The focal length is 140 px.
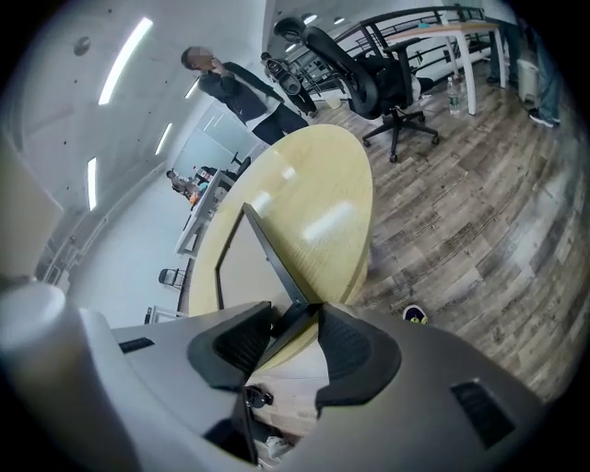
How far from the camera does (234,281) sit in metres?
0.196

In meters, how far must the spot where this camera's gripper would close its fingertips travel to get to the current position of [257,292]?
0.058

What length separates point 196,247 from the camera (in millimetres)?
3880

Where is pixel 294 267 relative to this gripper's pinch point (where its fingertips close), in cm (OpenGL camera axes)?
(0.9, 1.8, -3.4)

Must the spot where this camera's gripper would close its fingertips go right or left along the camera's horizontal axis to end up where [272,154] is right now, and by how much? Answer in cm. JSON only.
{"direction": "left", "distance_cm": 5.5}

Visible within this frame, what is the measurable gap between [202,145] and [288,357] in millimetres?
6406

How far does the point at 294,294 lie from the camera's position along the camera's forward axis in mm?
110

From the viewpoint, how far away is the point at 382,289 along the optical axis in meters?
0.620

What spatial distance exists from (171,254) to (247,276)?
482.6 cm

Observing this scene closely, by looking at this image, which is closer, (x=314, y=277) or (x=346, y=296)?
(x=346, y=296)

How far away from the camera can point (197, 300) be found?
0.297 meters

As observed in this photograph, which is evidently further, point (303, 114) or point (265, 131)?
point (303, 114)

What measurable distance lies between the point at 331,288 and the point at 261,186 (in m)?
0.284

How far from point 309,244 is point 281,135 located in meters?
1.219

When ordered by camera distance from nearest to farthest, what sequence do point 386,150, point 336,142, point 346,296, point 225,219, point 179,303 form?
1. point 346,296
2. point 336,142
3. point 225,219
4. point 386,150
5. point 179,303

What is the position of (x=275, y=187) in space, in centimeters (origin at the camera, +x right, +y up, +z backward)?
(-3.4, 9.1, -26.7)

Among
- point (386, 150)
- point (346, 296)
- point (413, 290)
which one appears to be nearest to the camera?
point (346, 296)

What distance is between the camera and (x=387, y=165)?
89.0cm

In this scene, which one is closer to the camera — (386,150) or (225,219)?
(225,219)

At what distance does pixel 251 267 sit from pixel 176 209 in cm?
576.8

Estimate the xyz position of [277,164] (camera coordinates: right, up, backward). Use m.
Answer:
(-0.036, 0.167, -0.317)

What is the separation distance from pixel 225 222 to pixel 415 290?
33.24 inches

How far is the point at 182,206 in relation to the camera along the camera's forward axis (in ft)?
14.482

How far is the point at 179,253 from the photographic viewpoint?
1.056 m

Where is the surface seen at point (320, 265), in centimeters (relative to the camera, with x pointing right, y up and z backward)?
(2.6, -2.9, -12.6)

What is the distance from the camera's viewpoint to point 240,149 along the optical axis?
15.428 feet

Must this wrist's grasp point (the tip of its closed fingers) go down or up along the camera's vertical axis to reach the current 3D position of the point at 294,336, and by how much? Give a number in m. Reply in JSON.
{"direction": "down", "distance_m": 0.040}
